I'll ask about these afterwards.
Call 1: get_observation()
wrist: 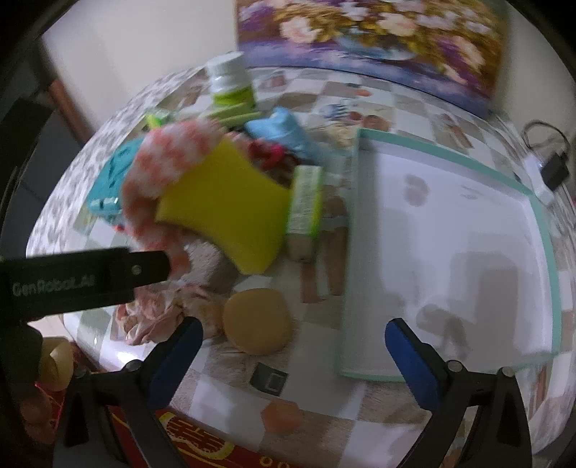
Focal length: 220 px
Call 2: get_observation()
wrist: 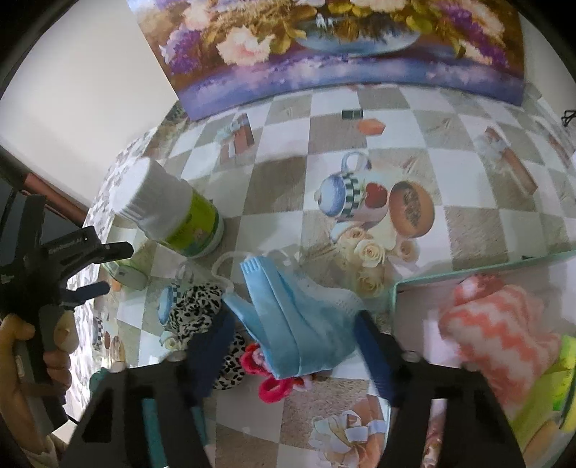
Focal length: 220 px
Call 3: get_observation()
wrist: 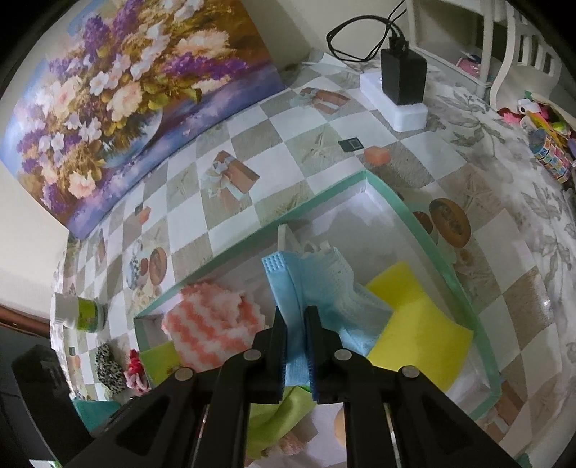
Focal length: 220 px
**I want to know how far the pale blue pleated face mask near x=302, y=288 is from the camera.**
12.1 cm

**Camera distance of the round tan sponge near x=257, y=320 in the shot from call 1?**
15.0 cm

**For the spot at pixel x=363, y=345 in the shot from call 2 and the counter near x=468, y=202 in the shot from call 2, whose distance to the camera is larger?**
the counter near x=468, y=202 in the shot from call 2

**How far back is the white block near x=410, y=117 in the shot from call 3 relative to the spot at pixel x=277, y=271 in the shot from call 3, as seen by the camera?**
7.4 cm

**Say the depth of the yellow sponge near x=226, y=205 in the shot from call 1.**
13.5 cm

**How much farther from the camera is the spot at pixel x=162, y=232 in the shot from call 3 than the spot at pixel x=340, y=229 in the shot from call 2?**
9.3 cm

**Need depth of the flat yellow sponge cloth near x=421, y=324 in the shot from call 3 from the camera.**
12.0 cm

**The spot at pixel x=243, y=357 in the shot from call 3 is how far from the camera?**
7.3 cm

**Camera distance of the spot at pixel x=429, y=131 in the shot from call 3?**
20.3 cm

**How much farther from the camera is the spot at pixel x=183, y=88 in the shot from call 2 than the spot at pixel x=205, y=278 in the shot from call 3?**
6.3 cm

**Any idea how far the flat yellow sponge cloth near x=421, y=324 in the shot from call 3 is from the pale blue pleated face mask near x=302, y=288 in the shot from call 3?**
8.2 cm

